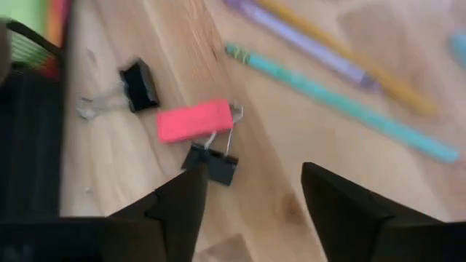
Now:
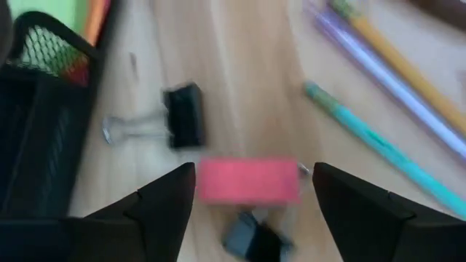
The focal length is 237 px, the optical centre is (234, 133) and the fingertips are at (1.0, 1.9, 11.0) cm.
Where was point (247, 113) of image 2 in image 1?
[186, 75]
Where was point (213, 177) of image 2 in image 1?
[167, 123]
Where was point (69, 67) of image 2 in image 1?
[41, 66]
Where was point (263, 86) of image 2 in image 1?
[195, 54]
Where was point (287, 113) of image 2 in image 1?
[216, 69]
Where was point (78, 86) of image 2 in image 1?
[51, 79]
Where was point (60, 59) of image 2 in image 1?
[33, 60]
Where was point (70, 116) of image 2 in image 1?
[49, 105]
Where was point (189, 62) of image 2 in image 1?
[134, 46]
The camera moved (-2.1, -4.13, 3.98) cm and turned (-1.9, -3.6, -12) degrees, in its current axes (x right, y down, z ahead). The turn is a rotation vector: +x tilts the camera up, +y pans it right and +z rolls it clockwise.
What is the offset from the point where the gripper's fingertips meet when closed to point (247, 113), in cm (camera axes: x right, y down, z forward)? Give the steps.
Match in image 1: (186, 75)
Lens distortion: small
Corrected for the turn = (186, 75) rotated by (1.9, 3.6, 12) degrees = (215, 60)
Parallax in y = 60 - 113 = -53 px
Pixels from centre = 60 - 133 = -73 px
Depth = (focal length · move down - pixels from centre · move ahead) / parallax = (237 · (-4.13) - (-73) · 3.98) / (-53) = (-978.81 - (-290.54)) / (-53) = -688.27 / (-53) = 13.0 cm
Right of the camera = (x - centre x) · depth / focal length = (247 - 234) · 13.0 / 237 = 0.7 cm
Down from the camera = (y - centre y) · depth / focal length = (113 - 133) · 13.0 / 237 = -1.1 cm
Offset = (right, down, depth) - fingertips = (0.7, -1.1, 13.0) - (1.0, 1.9, 11.0) = (-0.3, -3.0, 2.0) cm
Between the fingers? no
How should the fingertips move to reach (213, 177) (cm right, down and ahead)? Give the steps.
Match in image 1: (167, 123)
Lens distortion: small
Corrected for the turn = (167, 123) rotated by (1.9, 3.6, 12) degrees = (187, 103)
Parallax in y = 103 - 177 = -74 px
Pixels from centre = 103 - 133 = -30 px
Depth = (focal length · move down - pixels from centre · move ahead) / parallax = (237 · (-4.13) - (-30) · 3.98) / (-74) = (-978.81 - (-119.4)) / (-74) = -859.41 / (-74) = 11.6 cm
Right of the camera = (x - centre x) · depth / focal length = (213 - 234) · 11.6 / 237 = -1.0 cm
Down from the camera = (y - centre y) · depth / focal length = (177 - 133) · 11.6 / 237 = 2.2 cm
Offset = (right, down, depth) - fingertips = (-1.0, 2.2, 11.6) - (1.0, 1.9, 11.0) = (-2.0, 0.3, 0.6) cm
Between the fingers? maybe
